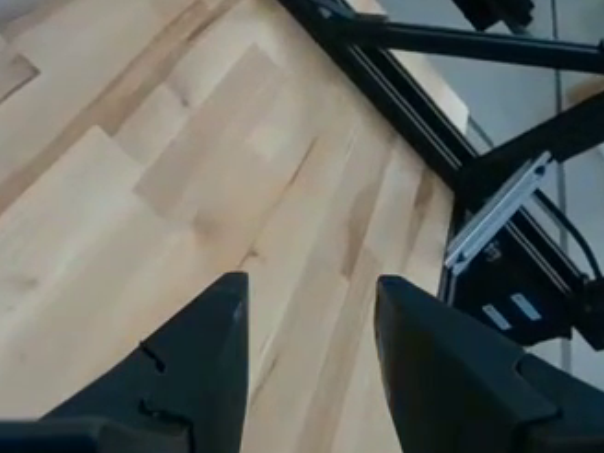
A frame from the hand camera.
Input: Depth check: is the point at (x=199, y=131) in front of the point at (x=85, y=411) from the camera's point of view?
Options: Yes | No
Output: No
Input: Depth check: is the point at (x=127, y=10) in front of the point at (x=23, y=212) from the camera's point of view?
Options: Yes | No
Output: No
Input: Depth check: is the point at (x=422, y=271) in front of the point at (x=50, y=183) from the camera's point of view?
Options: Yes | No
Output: No
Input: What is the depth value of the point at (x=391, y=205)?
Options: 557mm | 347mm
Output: 557mm
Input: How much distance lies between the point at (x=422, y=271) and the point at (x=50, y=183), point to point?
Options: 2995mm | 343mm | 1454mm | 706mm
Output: 343mm
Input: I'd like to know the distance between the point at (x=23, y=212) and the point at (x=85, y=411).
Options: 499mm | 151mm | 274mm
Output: 274mm
